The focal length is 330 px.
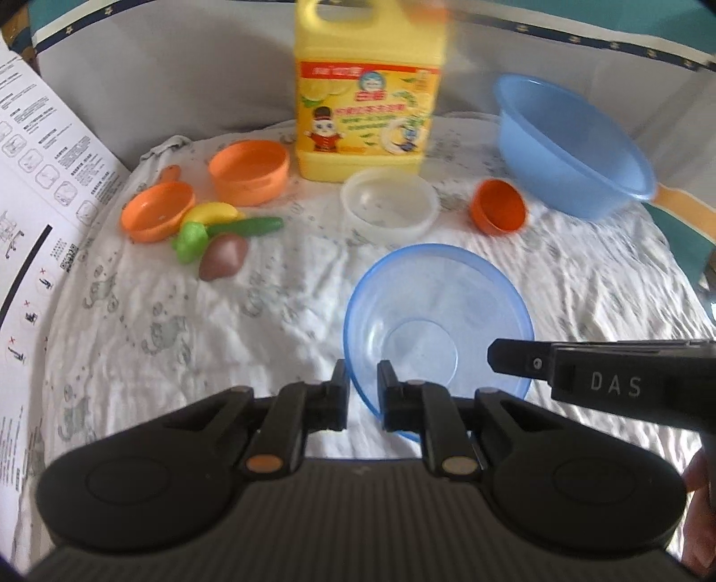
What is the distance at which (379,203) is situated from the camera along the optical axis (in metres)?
0.355

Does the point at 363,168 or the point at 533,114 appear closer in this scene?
the point at 363,168

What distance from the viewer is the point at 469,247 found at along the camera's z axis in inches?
12.92

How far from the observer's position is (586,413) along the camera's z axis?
0.742ft

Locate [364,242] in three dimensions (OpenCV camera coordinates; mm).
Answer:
(4, -44, 323)

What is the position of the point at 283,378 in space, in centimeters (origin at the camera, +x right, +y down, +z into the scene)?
(-5.8, 6.7, 23.5)

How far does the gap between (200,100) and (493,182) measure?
43.1 centimetres

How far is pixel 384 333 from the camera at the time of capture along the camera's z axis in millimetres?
176

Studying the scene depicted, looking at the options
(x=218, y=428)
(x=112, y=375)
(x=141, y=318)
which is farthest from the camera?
(x=141, y=318)

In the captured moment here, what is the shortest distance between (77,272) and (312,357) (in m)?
0.311

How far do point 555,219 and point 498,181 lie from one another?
111 millimetres

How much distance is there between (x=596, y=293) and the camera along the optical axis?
0.308m

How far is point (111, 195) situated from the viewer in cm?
41.2

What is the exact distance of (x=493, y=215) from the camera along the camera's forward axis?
35.0cm

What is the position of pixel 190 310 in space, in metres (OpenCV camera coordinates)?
(-0.150, 0.020, 0.266)

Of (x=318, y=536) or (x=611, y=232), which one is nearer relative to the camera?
(x=318, y=536)

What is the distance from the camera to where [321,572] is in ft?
0.113

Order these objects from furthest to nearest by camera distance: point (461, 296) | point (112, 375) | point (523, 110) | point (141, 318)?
point (523, 110) > point (141, 318) > point (112, 375) > point (461, 296)

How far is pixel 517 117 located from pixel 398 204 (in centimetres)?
18.4

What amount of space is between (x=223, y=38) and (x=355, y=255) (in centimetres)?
37.0

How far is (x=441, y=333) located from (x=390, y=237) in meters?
0.148

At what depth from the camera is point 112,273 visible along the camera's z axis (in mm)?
282

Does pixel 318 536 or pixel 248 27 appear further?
pixel 248 27
